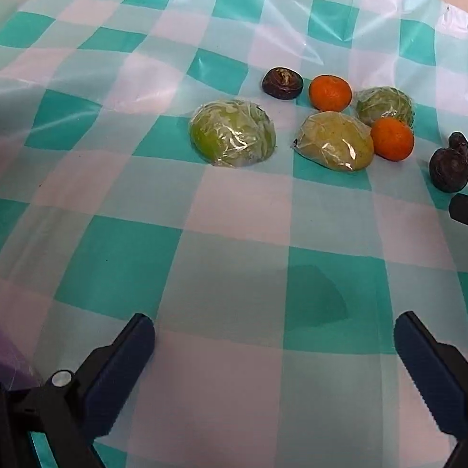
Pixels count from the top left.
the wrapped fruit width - 5.8 cm
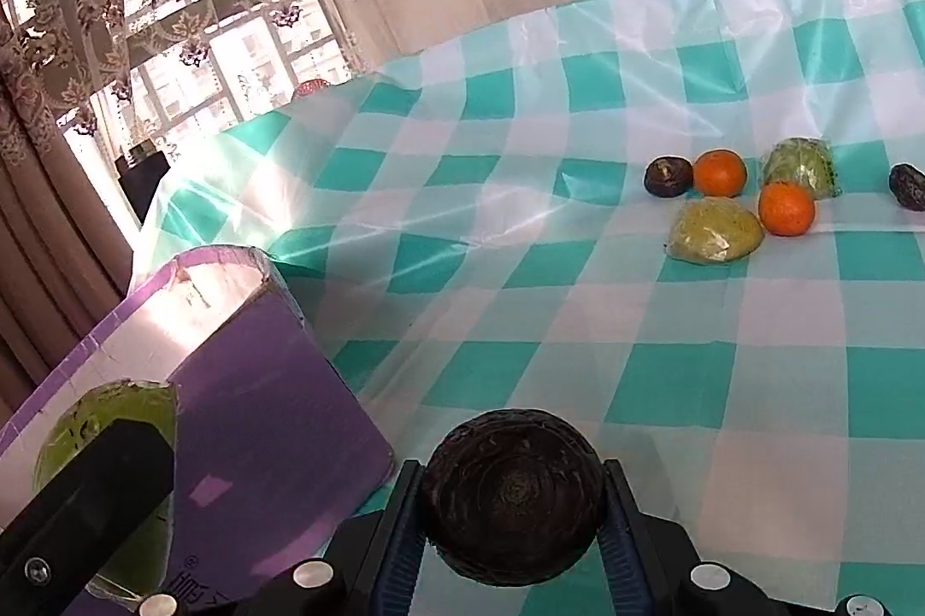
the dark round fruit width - 3.7 cm
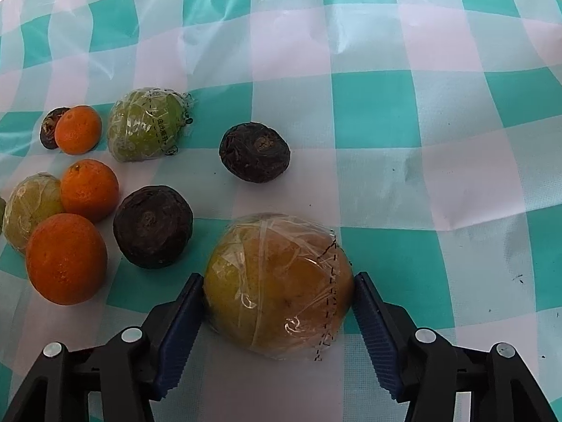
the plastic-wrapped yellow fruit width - 5.7 cm
